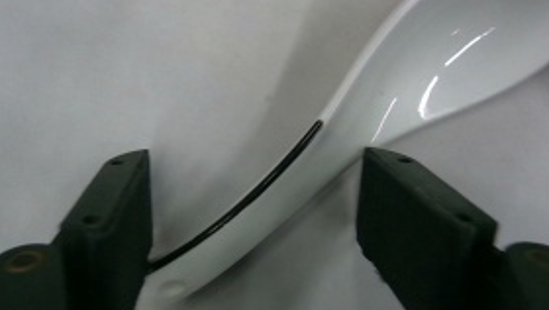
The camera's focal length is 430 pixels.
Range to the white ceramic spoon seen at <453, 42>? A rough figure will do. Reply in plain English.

Seen from the camera, the white ceramic spoon seen at <453, 42> lies at a depth of 0.10 metres.

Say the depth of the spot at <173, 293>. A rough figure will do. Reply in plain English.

The scene depth at the spot at <173, 293> is 0.11 metres.

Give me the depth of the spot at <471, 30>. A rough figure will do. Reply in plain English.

Measured from the camera, the spot at <471, 30> is 0.10 metres away.

